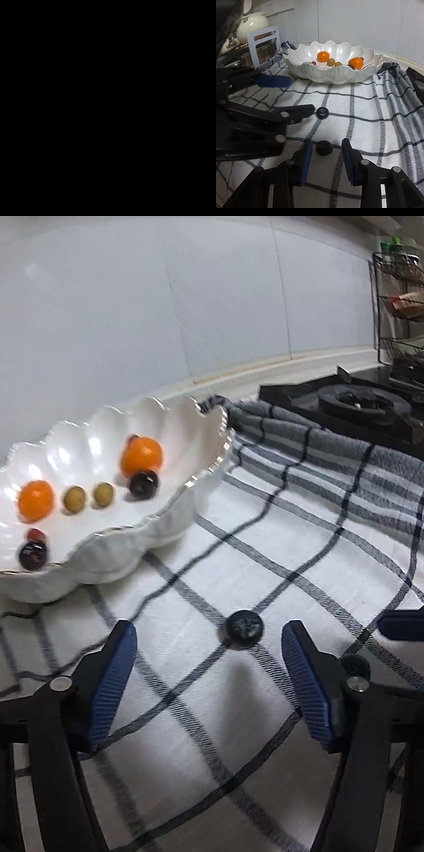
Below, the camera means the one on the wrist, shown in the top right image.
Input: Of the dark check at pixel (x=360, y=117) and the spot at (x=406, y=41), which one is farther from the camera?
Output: spot at (x=406, y=41)
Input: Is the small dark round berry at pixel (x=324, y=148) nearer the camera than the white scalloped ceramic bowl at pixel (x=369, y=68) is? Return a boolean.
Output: True
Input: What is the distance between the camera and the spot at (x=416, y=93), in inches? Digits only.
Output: 6.6
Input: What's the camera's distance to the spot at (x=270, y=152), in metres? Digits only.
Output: 0.071
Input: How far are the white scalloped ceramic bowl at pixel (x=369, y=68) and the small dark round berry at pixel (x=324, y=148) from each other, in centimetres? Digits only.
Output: 16.7
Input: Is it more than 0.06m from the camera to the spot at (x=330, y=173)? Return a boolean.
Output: True
